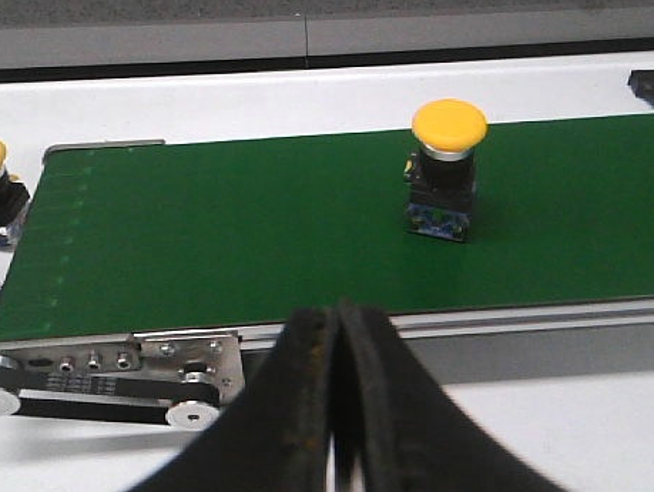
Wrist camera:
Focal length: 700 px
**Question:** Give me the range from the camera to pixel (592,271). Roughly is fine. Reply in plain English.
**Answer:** That's 15 inches.

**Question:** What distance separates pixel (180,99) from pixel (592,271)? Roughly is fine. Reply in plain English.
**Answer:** Around 15 inches.

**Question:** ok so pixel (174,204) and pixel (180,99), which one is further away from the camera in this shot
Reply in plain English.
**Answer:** Pixel (180,99) is more distant.

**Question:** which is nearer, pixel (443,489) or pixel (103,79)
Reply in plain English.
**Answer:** That's pixel (443,489).

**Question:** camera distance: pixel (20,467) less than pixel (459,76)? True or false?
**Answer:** True

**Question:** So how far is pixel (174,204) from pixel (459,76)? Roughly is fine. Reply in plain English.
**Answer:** Straight line: 12 inches.

